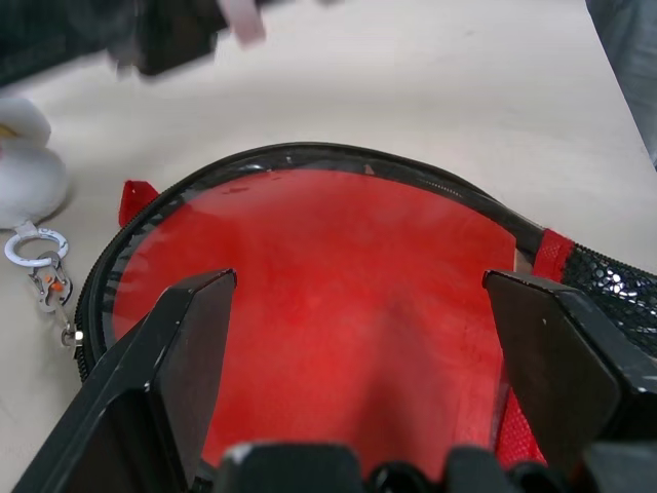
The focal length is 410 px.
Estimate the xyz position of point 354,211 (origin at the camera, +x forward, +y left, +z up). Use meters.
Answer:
(0.180, -0.011, 0.017)

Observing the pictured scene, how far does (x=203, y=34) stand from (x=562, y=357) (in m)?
0.134

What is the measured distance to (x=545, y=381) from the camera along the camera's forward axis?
7.5 centimetres

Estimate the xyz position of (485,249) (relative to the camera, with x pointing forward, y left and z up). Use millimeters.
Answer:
(167, -65, 0)

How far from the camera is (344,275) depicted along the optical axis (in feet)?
0.504

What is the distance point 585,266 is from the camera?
156 mm

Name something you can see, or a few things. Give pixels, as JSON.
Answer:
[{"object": "ring", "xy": [26, 250]}]

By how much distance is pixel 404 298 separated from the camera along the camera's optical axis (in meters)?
0.149

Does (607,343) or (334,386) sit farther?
(334,386)

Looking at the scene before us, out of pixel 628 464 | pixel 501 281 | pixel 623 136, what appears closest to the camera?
pixel 628 464

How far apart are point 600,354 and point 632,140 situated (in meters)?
0.275

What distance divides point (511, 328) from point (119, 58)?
0.138 meters

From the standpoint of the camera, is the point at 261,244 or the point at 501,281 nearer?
the point at 501,281

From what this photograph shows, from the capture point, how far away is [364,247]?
0.541 ft

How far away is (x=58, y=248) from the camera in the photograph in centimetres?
18.6

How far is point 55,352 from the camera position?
6.06 inches

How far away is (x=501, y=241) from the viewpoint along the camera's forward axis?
170 millimetres

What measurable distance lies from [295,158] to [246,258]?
0.226ft
